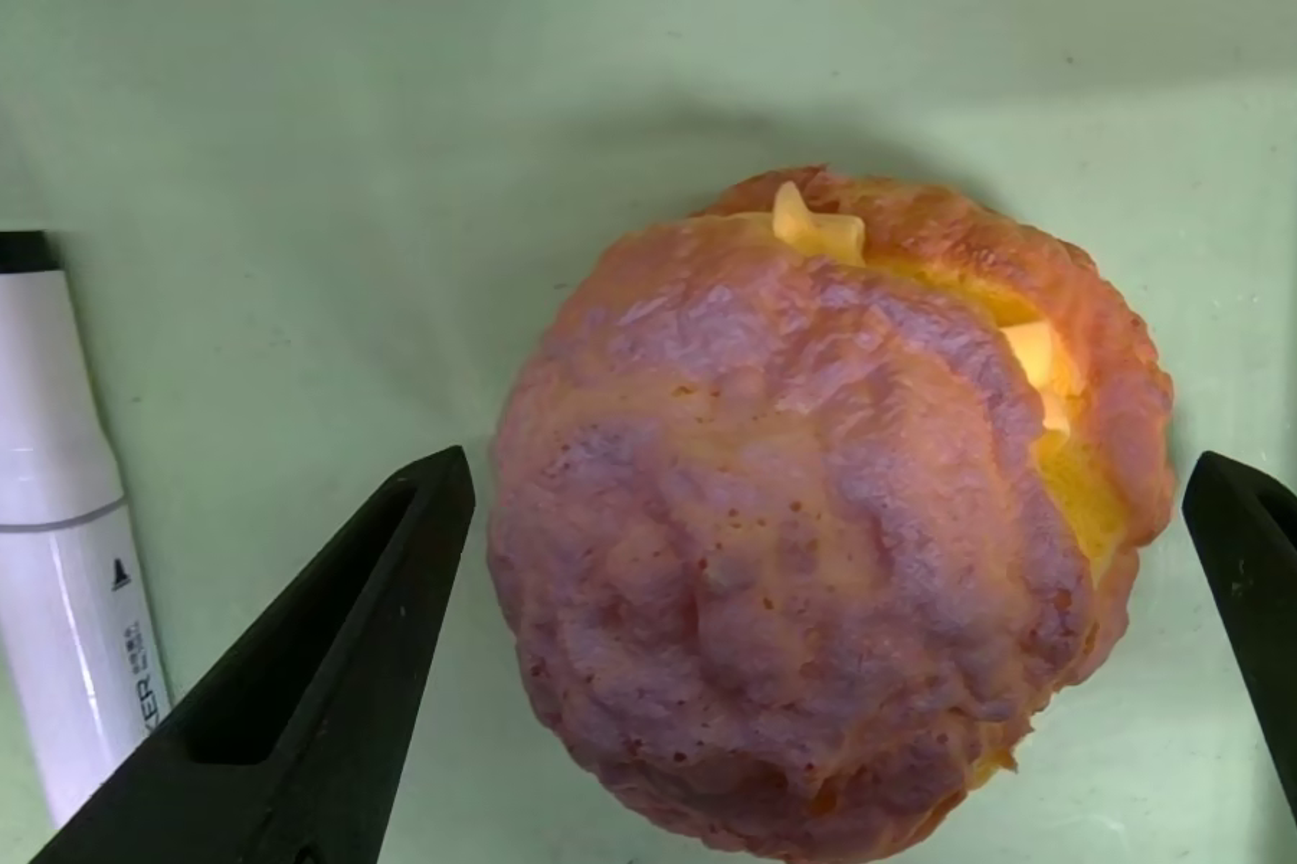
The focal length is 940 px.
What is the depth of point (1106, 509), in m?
0.09
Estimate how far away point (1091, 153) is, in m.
0.12
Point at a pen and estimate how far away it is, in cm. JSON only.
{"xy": [48, 503], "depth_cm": 12.1}
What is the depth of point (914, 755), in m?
0.09
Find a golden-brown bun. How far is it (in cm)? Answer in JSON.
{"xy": [809, 547], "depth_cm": 7.3}
